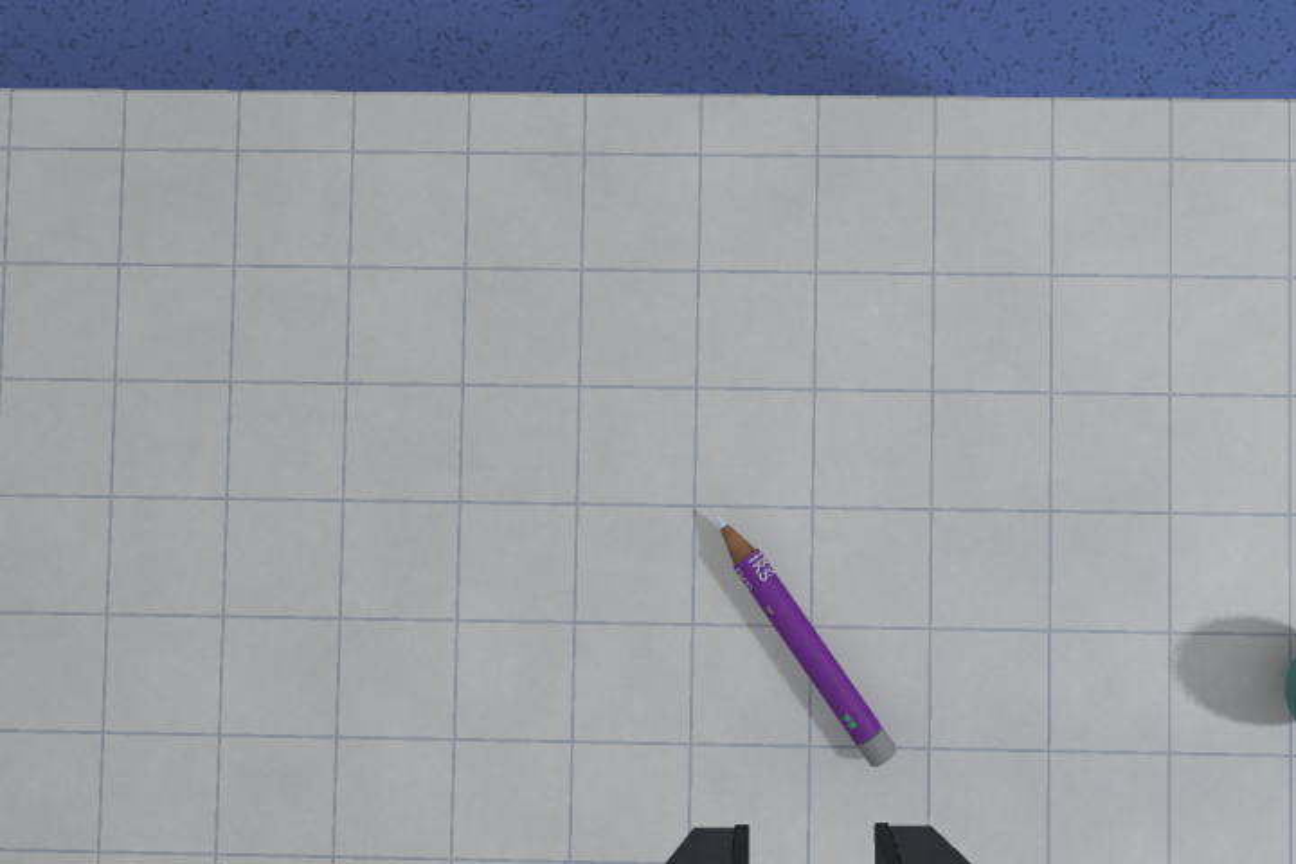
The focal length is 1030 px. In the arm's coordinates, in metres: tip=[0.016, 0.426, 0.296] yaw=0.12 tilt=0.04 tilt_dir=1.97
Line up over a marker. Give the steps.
Marker: pixel (809, 648)
Going straight down, the gripper lands at: (792, 613)
Offset right in the picture: about 0.006 m
Offset up in the picture: about -0.015 m
Picture right, in the arm's axes = (cos(yaw), sin(yaw)) = (cos(0.12), sin(0.12)) = (0.993, 0.120)
Picture up, in the arm's axes = (-sin(yaw), cos(yaw)) = (-0.120, 0.993)
Move = offset right * picture right + offset up * picture up = 0.006 * (0.993, 0.120) + (-0.015) * (-0.120, 0.993) = (0.008, -0.014) m
New position = tip + move = (0.016, 0.426) + (0.008, -0.014) = (0.024, 0.412) m
Length of the move = sqrt(0.008^2 + (-0.014)^2) = 0.016 m
Lined up before moving (within 0.02 m)? 0.016 < 0.02, so yes
